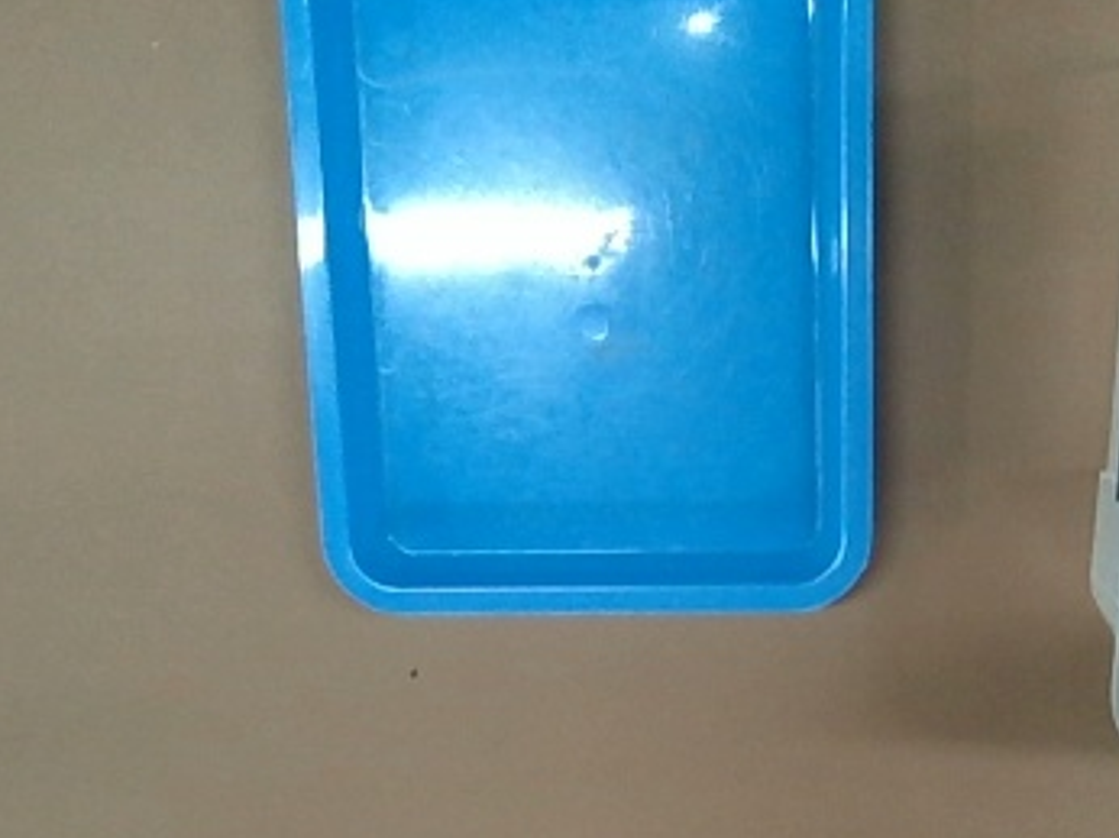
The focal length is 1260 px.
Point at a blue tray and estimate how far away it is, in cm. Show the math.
Position in the image: (583, 88)
Edge pixels: (299, 237), (868, 237)
Size in pixels = 868 - 299 = 569 px
Physical size: about 26.2 cm
Distance = focal length * physical size / size in pixels = 1260 * 26.2 / 569 = 58.0 cm
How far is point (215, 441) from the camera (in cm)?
62.3
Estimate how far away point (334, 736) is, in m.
0.652
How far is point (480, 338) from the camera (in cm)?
60.9
